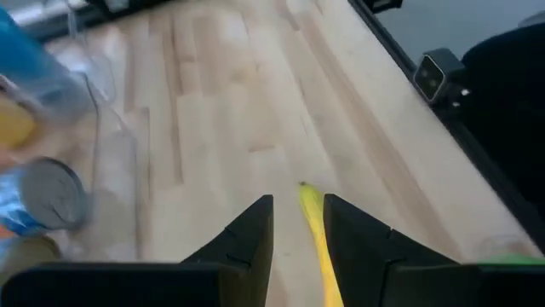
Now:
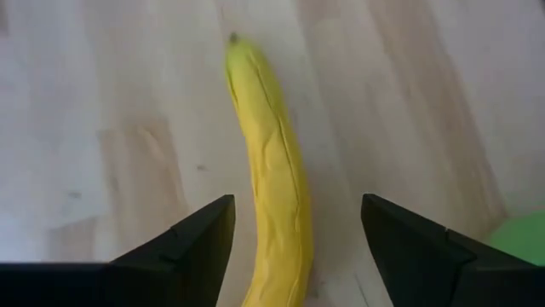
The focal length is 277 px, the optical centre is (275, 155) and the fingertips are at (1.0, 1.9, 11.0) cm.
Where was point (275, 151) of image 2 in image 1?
[324, 235]
